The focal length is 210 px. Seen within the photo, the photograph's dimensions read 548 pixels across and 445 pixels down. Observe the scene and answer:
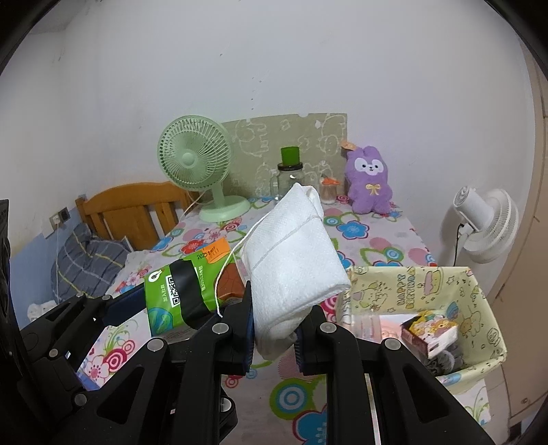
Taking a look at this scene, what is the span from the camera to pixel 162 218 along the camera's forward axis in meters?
0.85

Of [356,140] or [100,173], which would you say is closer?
[356,140]

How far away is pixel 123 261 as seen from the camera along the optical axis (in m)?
0.82

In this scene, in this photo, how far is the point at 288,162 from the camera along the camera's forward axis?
55.1 centimetres

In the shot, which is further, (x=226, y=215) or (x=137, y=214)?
(x=137, y=214)

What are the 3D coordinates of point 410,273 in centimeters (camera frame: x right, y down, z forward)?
(17.5, 5.0, 22.3)

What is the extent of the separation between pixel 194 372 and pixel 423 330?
0.26 m

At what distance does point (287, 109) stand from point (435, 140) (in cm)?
53.4

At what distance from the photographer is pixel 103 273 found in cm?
72.9

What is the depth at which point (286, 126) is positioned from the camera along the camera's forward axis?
2.022ft

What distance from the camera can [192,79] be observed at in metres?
0.56

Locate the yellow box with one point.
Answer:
[480, 294]

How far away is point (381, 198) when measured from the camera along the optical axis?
1.751ft

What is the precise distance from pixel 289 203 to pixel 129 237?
1148 mm

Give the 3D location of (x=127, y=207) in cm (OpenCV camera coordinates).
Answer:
(-70.5, -13.1, 85.3)

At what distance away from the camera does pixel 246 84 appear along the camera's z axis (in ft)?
1.82

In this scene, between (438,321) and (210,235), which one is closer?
(438,321)

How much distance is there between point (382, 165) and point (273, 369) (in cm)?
59.4
